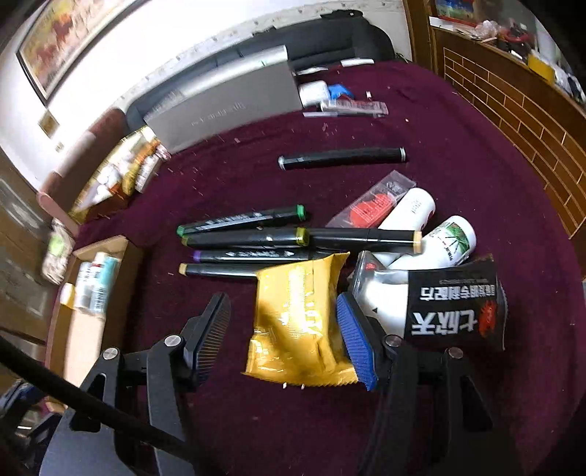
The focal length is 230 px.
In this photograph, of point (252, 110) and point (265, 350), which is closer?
point (265, 350)

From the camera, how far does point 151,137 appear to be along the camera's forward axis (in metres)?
0.491

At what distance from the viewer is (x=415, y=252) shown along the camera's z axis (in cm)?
12.6

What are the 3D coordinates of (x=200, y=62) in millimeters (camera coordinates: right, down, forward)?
(-510, -1116, 1018)

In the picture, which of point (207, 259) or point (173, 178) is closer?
point (207, 259)

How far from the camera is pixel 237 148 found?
0.326 meters

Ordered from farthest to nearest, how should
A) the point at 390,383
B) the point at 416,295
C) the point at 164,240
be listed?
the point at 164,240 → the point at 416,295 → the point at 390,383

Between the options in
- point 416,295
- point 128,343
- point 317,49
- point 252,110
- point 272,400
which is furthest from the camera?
point 317,49

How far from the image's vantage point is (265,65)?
26.8cm

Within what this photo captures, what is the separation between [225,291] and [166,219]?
0.534 feet

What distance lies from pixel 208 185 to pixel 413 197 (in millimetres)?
253

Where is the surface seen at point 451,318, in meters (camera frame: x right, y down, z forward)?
(0.095, 0.044, 0.095)

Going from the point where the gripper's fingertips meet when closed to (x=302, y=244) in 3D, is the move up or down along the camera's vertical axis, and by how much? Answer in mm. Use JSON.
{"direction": "up", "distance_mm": 34}

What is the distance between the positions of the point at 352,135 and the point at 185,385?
11.87 inches

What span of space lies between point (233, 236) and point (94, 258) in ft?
0.956

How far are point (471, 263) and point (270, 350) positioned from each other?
136 millimetres

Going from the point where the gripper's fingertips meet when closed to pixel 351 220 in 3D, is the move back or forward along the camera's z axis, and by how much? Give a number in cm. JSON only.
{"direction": "forward", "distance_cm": 5.3}

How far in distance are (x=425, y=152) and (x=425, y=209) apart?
11.4 cm

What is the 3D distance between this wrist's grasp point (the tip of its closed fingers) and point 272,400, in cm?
8.2

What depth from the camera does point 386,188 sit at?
187 millimetres

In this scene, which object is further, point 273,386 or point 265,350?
point 273,386

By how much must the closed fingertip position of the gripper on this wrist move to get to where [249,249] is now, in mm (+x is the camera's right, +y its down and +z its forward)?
(-29, -29, 66)

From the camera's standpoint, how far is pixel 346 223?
182 mm

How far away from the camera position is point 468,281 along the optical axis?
0.098 meters

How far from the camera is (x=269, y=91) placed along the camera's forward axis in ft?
1.000

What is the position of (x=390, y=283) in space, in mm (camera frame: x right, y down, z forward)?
(61, 24, 115)

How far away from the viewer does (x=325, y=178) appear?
0.235m
